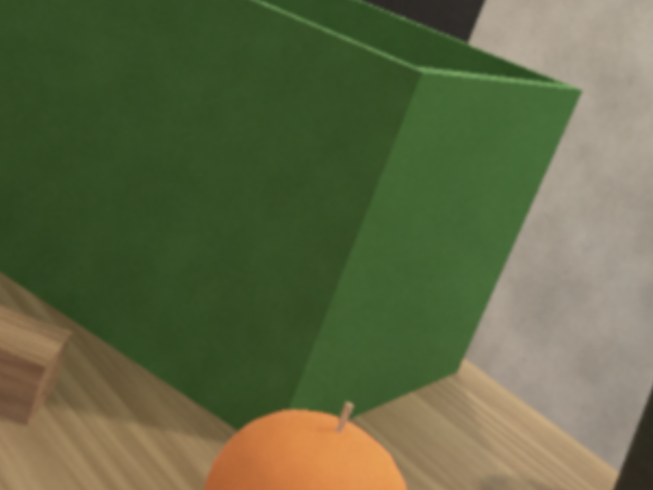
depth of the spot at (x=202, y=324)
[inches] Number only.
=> 19.2
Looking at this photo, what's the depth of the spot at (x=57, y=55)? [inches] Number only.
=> 20.3
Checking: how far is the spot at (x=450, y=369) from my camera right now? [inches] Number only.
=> 25.0
